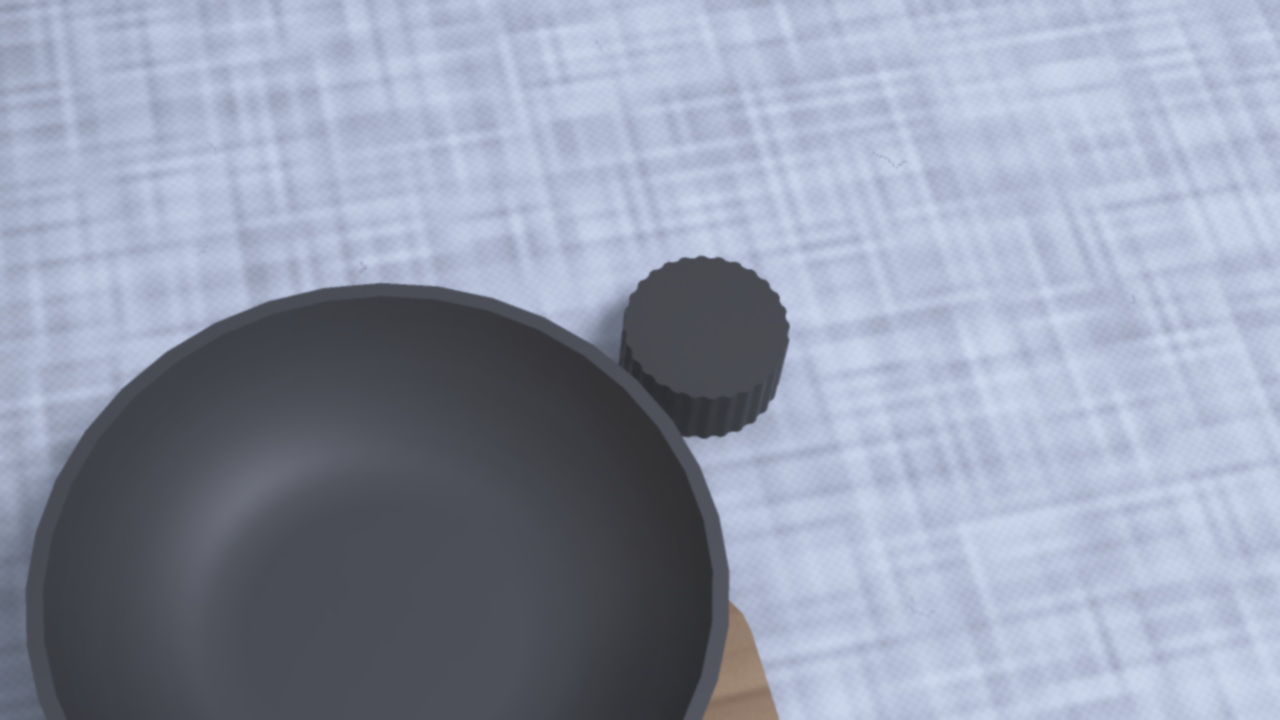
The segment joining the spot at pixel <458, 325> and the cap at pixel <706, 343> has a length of 4.9 cm.
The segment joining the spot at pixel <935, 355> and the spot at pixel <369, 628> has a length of 13.1 cm.
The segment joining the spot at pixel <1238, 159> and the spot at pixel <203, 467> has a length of 23.4 cm.
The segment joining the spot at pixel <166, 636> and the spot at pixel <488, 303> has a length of 8.6 cm.
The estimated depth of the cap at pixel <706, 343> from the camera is 44.7 cm.
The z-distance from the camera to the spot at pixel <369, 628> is 42.3 cm.
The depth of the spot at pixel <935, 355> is 46.9 cm.
